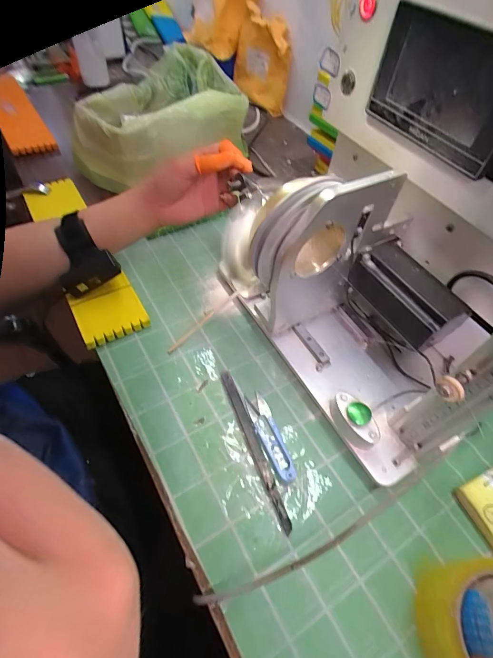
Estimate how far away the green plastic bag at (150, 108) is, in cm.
60.5
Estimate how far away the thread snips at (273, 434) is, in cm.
37.7
